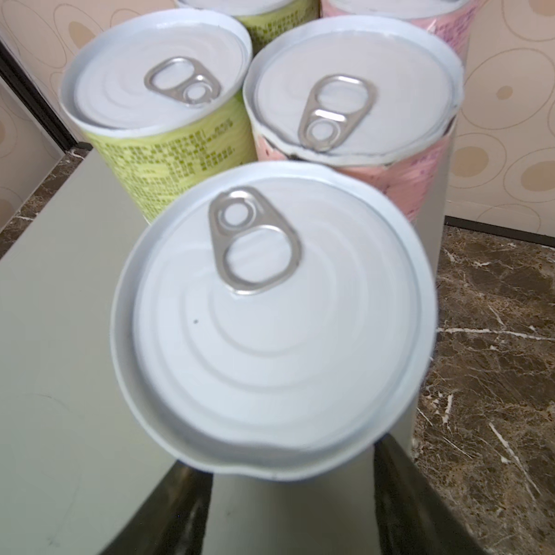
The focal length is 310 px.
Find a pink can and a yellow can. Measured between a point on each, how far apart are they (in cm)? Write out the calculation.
Pink can: at (352, 89), depth ~ 10.7 cm
Yellow can: at (151, 97), depth ~ 11.5 cm
Gap in the image plane ~ 7.3 cm
Depth gap = 11.5 - 10.7 = 0.8 cm
Straight-line distance = sqrt(gap in the image plane**2 + depth gap**2) = sqrt(7.3**2 + 0.8**2) = 7.3 cm
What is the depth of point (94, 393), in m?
0.126
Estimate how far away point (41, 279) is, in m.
0.153
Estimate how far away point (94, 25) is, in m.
0.514
